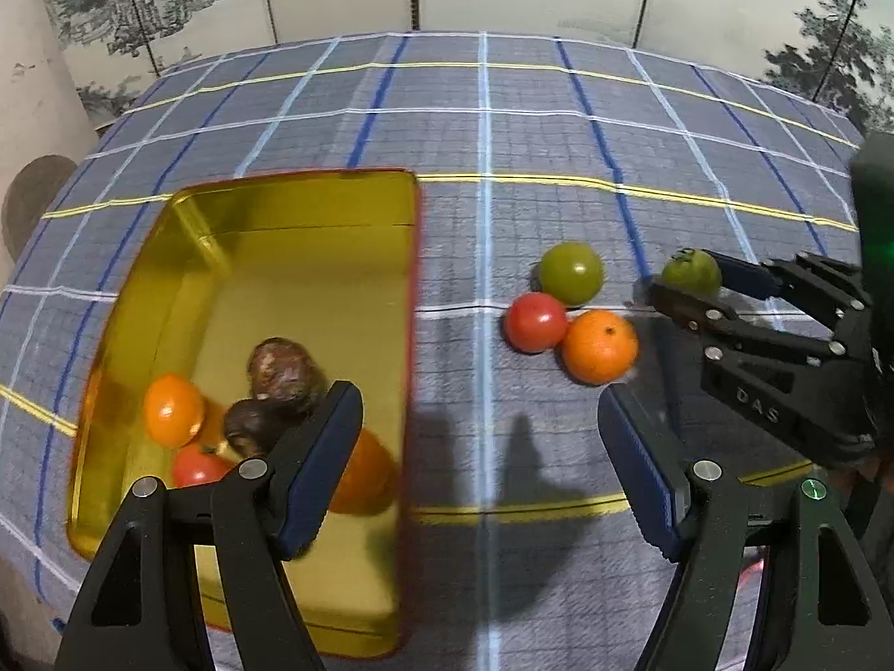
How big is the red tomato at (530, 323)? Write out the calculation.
True size ~ 3.2 cm
Endpoints: (503, 328), (566, 317)
Size in pixels = sqrt((566 - 503)**2 + (328 - 317)**2) = 64 px
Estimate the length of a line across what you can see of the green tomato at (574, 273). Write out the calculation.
True size ~ 3.6 cm
Endpoints: (544, 254), (600, 290)
Size in pixels = sqrt((600 - 544)**2 + (290 - 254)**2) = 67 px
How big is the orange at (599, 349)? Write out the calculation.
True size ~ 3.7 cm
Endpoints: (599, 310), (599, 384)
Size in pixels = 384 - 310 = 74 px
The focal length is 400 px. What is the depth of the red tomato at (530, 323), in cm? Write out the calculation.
Depth = focal length * true size / size in pixels = 400 * 3.2 / 64 = 20.0 cm
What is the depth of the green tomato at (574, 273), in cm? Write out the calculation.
Depth = focal length * true size / size in pixels = 400 * 3.6 / 67 = 21.5 cm
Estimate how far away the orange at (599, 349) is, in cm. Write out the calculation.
Depth = focal length * true size / size in pixels = 400 * 3.7 / 74 = 20.0 cm
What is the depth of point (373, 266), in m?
0.24
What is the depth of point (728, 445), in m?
0.18
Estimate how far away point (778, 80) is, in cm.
67.6
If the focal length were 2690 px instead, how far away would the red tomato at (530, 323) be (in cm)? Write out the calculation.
Depth = focal length * true size / size in pixels = 2690 * 3.2 / 64 = 134.5 cm
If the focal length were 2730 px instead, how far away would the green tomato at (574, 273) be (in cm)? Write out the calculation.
Depth = focal length * true size / size in pixels = 2730 * 3.6 / 67 = 146.7 cm
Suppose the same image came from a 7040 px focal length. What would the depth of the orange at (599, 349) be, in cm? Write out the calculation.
Depth = focal length * true size / size in pixels = 7040 * 3.7 / 74 = 352.0 cm
